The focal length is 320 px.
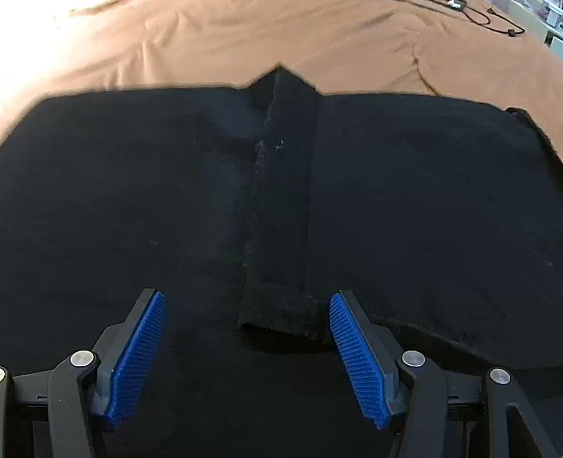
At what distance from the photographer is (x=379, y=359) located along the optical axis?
0.077 meters

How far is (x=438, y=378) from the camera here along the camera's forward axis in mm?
68

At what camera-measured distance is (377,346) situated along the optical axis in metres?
0.083

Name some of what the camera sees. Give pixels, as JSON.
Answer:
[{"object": "peach fleece blanket", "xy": [250, 32]}, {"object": "black knit pants", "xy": [156, 216]}]

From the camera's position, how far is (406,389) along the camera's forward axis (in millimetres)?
69

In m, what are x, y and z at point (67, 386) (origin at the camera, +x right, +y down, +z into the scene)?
(-0.048, 0.038, 0.058)

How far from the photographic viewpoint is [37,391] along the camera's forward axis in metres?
0.057

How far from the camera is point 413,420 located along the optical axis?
5.7 centimetres

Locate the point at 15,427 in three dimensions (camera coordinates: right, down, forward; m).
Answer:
(-0.059, 0.048, 0.046)

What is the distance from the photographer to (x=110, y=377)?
2.52 inches

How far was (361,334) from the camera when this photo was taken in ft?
0.289
